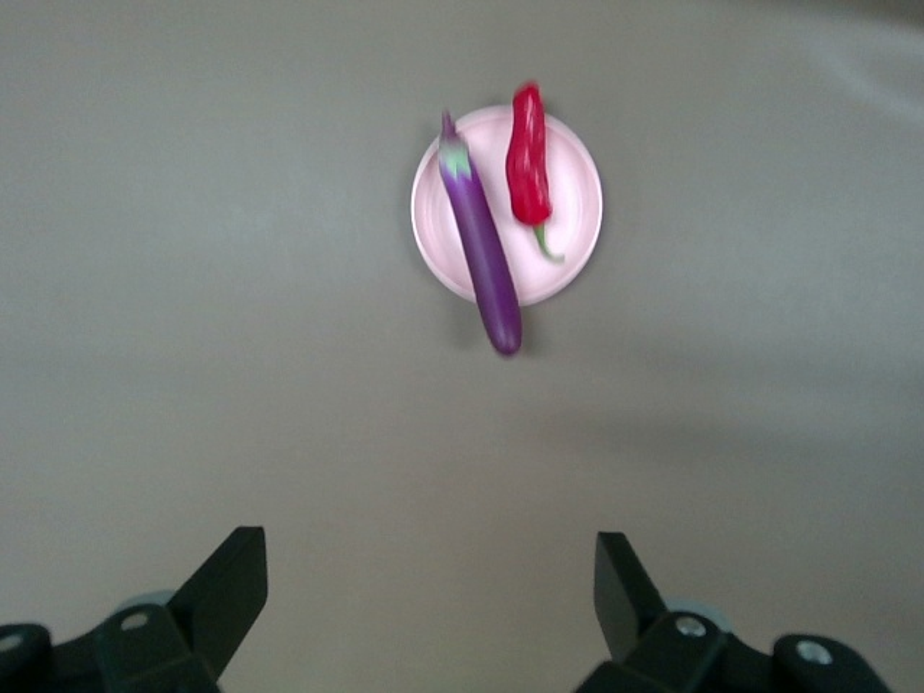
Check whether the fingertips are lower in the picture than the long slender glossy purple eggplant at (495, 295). yes
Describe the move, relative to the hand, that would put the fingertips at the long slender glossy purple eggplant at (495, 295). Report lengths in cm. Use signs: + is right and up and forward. +3.9, +8.4, +40.2
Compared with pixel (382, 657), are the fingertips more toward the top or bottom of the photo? top
